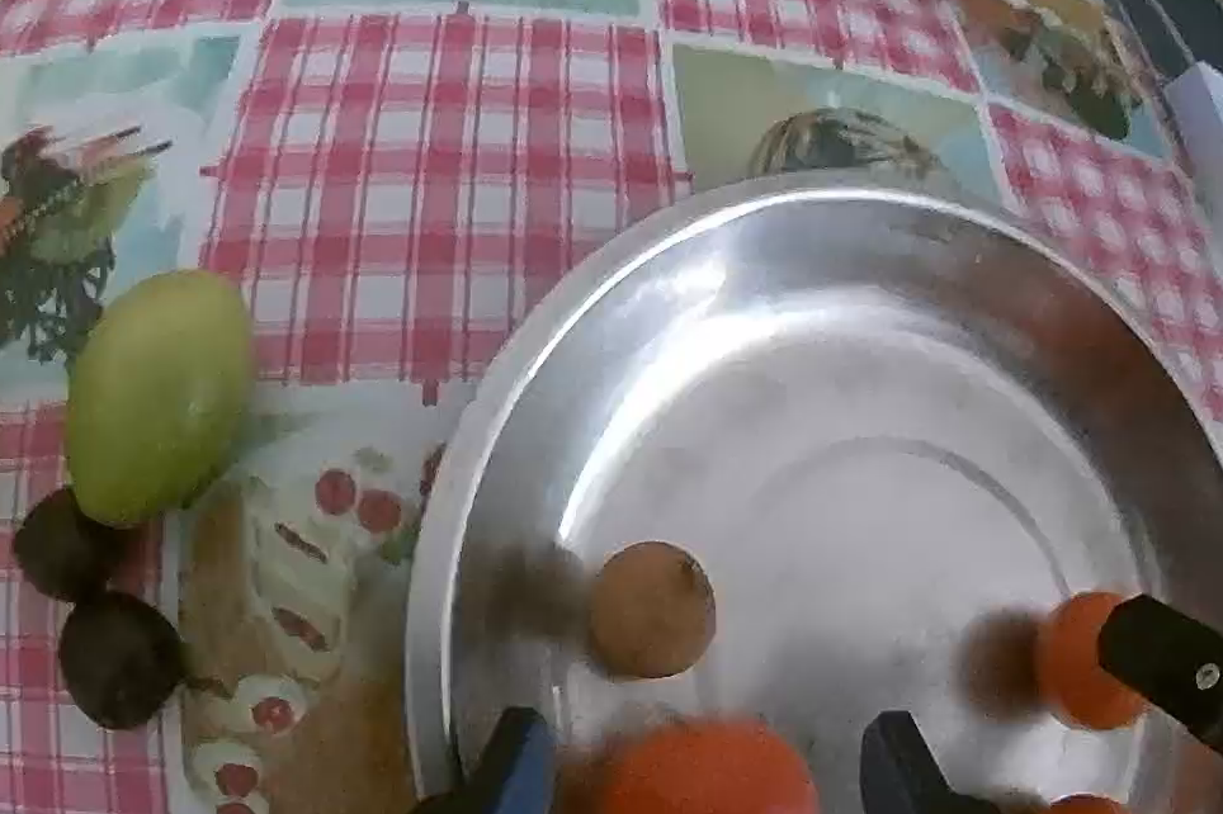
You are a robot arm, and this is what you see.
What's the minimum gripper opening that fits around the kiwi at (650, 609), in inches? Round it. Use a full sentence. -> To fit around the kiwi at (650, 609), the fingers should spread 1 in.
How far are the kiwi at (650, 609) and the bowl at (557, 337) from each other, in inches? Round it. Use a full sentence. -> A string stretched from the kiwi at (650, 609) to the bowl at (557, 337) would measure 2 in.
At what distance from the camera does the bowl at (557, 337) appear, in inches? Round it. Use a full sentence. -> The distance between the lens and the bowl at (557, 337) is 6 in.
